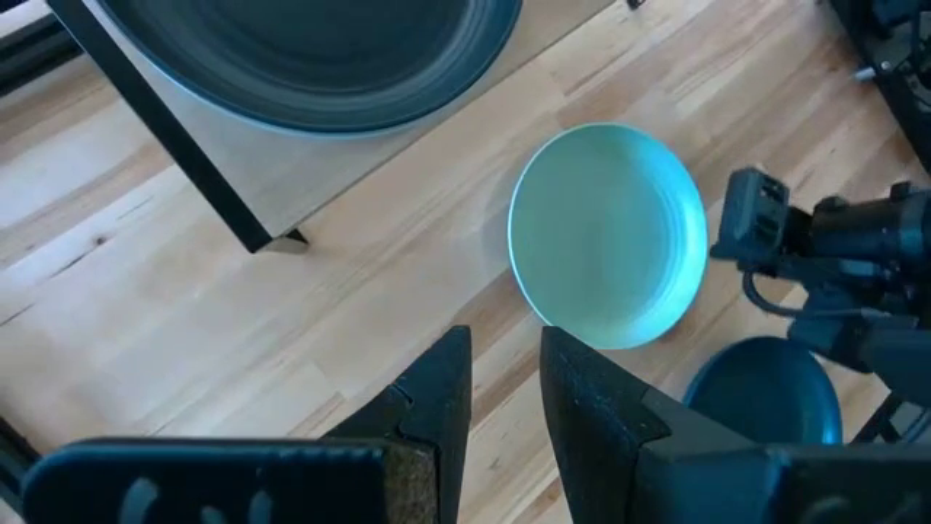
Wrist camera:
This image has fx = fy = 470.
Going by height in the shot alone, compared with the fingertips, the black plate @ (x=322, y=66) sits higher.
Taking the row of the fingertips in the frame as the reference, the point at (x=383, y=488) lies below it.
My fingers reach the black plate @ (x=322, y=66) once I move 7.7 centimetres to the left, 6.8 centimetres up and 13.4 centimetres forward.
